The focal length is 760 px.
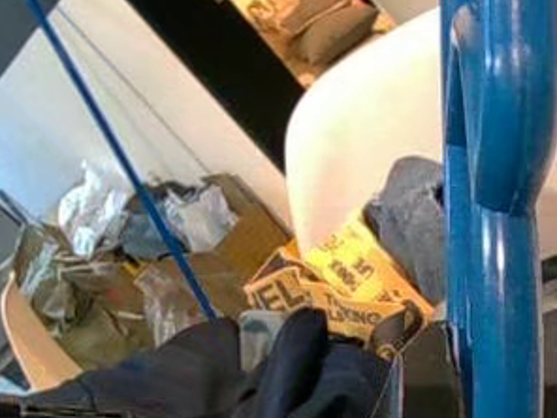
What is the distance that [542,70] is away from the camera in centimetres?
6.5

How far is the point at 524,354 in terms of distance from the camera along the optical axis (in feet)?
0.217

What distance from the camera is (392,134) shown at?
591 millimetres

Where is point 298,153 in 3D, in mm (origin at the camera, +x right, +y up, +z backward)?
(20, 48, -667)

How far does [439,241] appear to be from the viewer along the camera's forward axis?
376 mm

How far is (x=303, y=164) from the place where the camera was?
0.661 meters

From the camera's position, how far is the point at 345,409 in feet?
0.987

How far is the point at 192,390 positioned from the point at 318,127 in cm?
29.2

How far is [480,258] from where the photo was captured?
6.9 centimetres

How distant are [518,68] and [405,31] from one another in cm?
53.2

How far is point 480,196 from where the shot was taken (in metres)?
0.069

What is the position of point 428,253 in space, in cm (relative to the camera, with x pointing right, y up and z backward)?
(7.6, -2.2, -37.5)

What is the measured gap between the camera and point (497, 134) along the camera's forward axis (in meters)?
0.065

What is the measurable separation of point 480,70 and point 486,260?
0.017 meters

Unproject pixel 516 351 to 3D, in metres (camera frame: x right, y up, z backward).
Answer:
(0.022, -0.013, -0.066)
